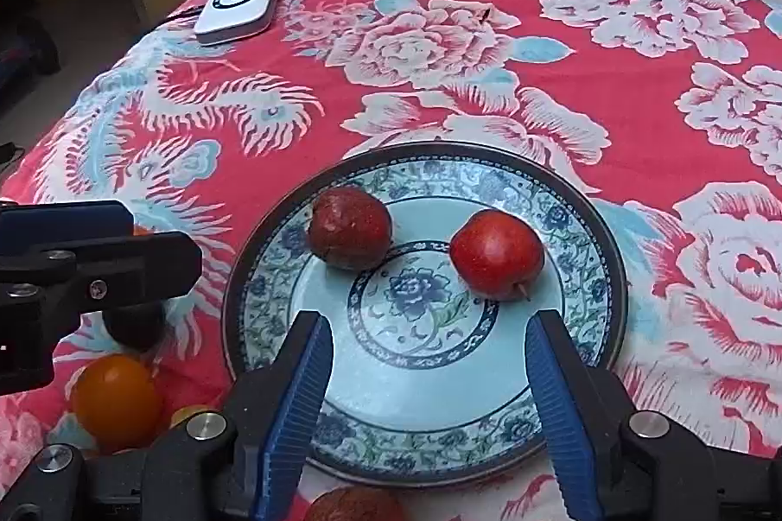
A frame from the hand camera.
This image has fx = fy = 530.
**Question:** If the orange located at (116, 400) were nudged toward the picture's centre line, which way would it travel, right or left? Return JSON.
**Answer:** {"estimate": "right"}

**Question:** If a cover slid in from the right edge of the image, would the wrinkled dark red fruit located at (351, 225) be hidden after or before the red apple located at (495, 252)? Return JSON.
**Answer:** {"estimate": "after"}

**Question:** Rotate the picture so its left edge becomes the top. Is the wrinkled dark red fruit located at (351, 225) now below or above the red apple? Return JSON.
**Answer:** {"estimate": "above"}

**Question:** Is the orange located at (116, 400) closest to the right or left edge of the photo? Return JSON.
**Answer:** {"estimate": "left"}

